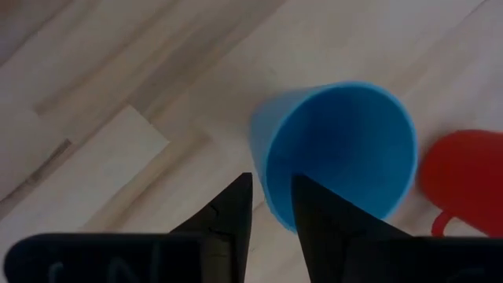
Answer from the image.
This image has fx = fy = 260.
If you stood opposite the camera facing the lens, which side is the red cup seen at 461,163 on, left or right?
left

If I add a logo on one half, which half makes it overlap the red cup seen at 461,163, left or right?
right

